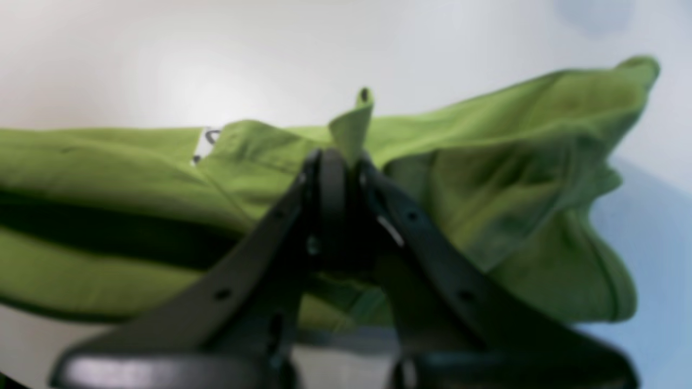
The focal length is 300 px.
The 3D distance between the surface at 585,28 and the surface at 661,84 comes to 6.2cm.
Going straight from the surface at 87,87 to the surface at 121,104 covers 3.3cm.
The depth of the surface at 585,28 is 21.0cm.
The surface at 98,67 lies at a distance from the surface at 191,116 of about 8.9cm.
